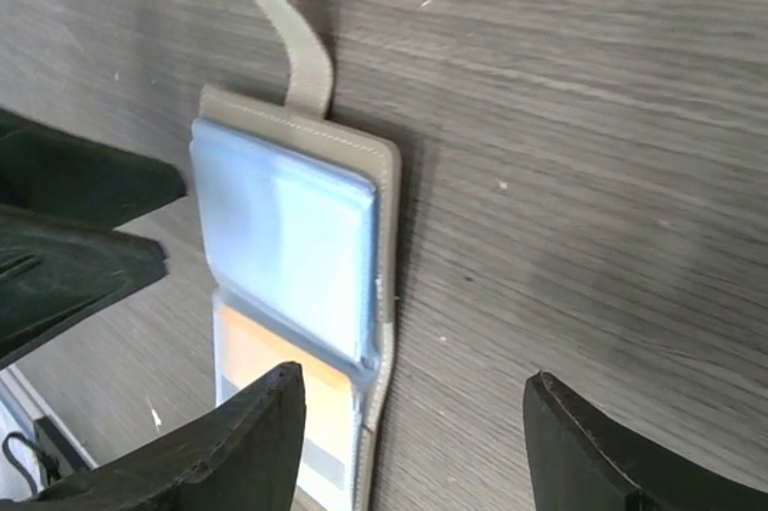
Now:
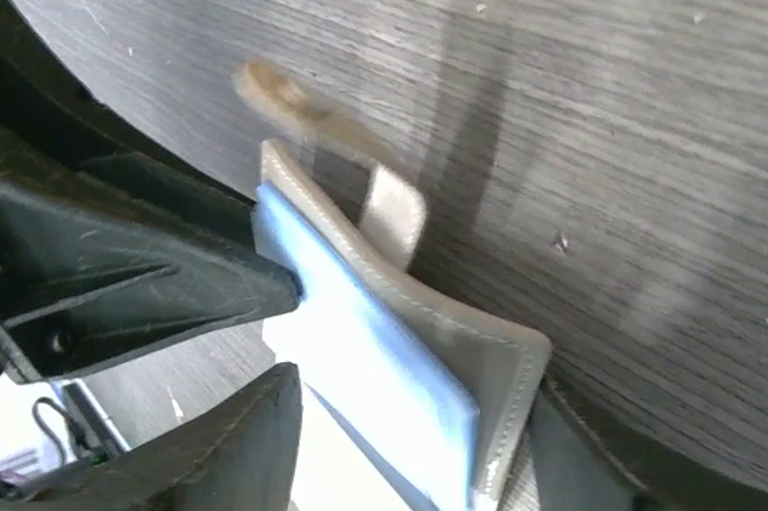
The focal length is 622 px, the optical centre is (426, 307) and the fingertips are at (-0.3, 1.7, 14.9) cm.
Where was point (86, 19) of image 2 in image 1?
[73, 52]
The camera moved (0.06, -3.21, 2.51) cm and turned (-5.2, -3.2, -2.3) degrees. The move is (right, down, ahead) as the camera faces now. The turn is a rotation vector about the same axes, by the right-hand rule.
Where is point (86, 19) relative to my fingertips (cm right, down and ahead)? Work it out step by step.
Match in image 1: (73, 52)
Lens distortion: small
With the camera's turn undone = (73, 52) rotated by (5.2, 3.2, 2.3) degrees = (115, -22)
Disparity in y = -22 − 19 = -41 px
Pixels from centre = -22 − 307 = -329 px
Depth = (focal length × move down − pixels from centre × move ahead) ÷ disparity = (622 × (-3.21) − (-329) × 2.51) ÷ (-41) = (-1996.62 − (-825.79)) ÷ (-41) = -1170.83 ÷ (-41) = 28.6 cm
Right of the camera ≈ -15.9 cm
Down from the camera ≈ -13.4 cm
From the fingertips = (right, down, depth) − fingertips = (-15.9, -13.4, 28.6) − (-0.3, 1.7, 14.9) = (-15.6, -15.1, 13.7) cm
Would the fingertips close on that exact spot? no
